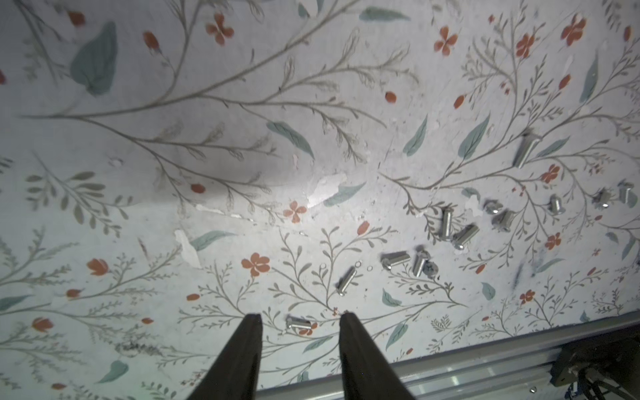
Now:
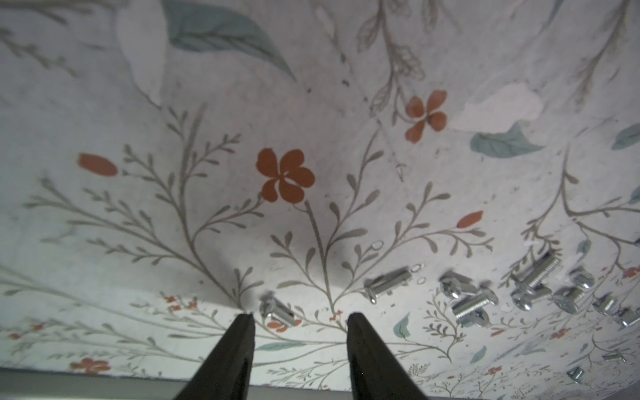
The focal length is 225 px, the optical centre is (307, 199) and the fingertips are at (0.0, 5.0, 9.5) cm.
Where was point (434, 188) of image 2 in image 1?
[327, 229]
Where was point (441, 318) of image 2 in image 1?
[413, 281]
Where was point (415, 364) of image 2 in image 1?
[434, 320]
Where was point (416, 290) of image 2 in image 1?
[372, 274]
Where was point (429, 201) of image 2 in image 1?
[330, 234]
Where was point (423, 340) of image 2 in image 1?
[417, 301]
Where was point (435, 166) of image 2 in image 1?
[317, 222]
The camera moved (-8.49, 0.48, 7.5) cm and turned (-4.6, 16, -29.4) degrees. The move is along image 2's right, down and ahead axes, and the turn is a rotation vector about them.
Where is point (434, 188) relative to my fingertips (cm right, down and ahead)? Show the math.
Same point in image 1: (327, 229)
Lens distortion: small
With the camera's turn undone = (327, 229) rotated by (4.6, -16, 29.4) degrees = (253, 202)
Disparity in x = 253 − 434 = -181 px
Pixels from centre = 253 − 307 = -54 px
Depth = (focal length × move right − pixels from centre × move ahead) / disparity = (225 × (-8.49) − (-54) × 7.5) / (-181) = (-1910.25 − (-405)) / (-181) = -1505.25 / (-181) = 8.3 cm
Right of the camera = (x − centre x) × depth / focal length = (434 − 307) × 8.3 / 225 = 4.7 cm
Down from the camera = (y − centre y) × depth / focal length = (188 − 199) × 8.3 / 225 = -0.4 cm
Offset = (right, down, depth) − fingertips = (4.7, -0.4, 8.3) − (0.0, 5.0, 9.5) = (4.7, -5.4, -1.2) cm
Between the fingers? no
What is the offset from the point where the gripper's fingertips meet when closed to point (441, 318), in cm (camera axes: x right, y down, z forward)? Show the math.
Same point in image 1: (413, 281)
Lens distortion: small
With the camera's turn undone = (413, 281) rotated by (4.6, -16, 29.4) degrees = (301, 280)
Disparity in x = 301 − 441 = -140 px
Pixels from centre = 301 − 307 = -6 px
Depth = (focal length × move right − pixels from centre × move ahead) / disparity = (225 × (-8.49) − (-6) × 7.5) / (-140) = (-1910.25 − (-45)) / (-140) = -1865.25 / (-140) = 13.3 cm
Right of the camera ≈ 8.0 cm
Down from the camera ≈ 6.6 cm
Offset = (right, down, depth) − fingertips = (8.0, 6.6, 13.3) − (0.0, 5.0, 9.5) = (8.0, 1.6, 3.8) cm
Between the fingers? no
